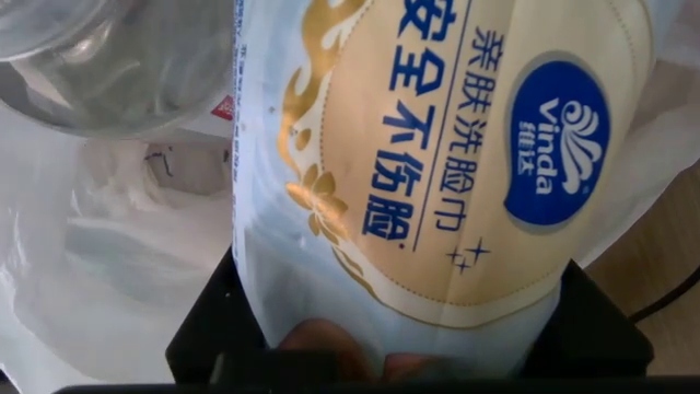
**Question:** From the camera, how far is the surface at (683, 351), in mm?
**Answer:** 240

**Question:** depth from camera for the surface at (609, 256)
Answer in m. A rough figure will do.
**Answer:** 0.23

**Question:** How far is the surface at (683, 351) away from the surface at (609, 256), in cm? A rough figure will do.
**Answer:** 8

